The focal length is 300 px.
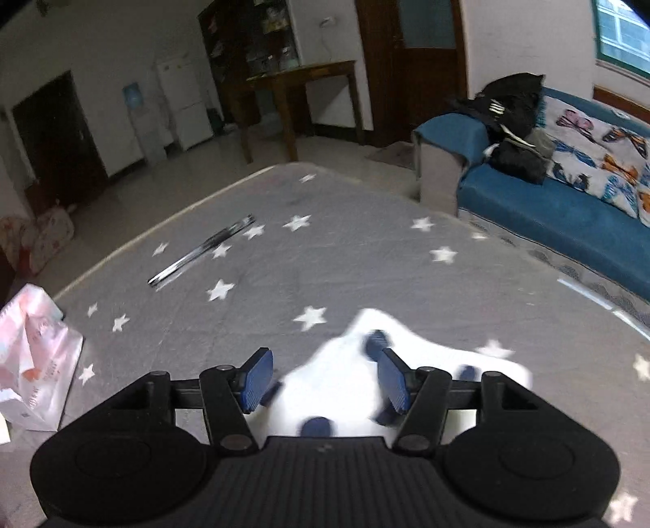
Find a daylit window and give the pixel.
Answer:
(621, 32)

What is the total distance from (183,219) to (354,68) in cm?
228.8

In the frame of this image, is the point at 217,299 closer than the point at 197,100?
Yes

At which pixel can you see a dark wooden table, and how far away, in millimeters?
(302, 77), 1782 millimeters

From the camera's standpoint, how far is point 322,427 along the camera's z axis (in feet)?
0.471

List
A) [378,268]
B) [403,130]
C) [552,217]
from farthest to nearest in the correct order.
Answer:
[403,130], [552,217], [378,268]

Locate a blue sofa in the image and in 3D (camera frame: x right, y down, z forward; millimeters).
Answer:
[540,207], at (744, -253, 821)

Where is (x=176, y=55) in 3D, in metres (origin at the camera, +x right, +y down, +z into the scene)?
(-2.021, -3.118, 2.935)

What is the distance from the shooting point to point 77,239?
229.5 centimetres

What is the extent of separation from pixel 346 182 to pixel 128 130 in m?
4.560

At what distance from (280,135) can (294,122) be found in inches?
12.39

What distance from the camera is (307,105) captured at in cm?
265.6

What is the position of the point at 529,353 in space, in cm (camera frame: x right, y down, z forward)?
(14.7, 5.2, 17.5)

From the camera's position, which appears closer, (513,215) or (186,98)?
(513,215)

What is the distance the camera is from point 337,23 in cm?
176.5

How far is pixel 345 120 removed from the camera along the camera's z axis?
243.8 centimetres

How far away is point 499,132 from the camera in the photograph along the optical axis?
0.955 m

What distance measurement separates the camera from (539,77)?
940 mm

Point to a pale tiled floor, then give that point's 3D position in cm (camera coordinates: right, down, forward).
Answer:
(170,178), at (-165.1, -110.5, 285.0)

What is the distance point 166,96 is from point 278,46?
1.721 metres

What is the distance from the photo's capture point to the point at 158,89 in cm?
317.8
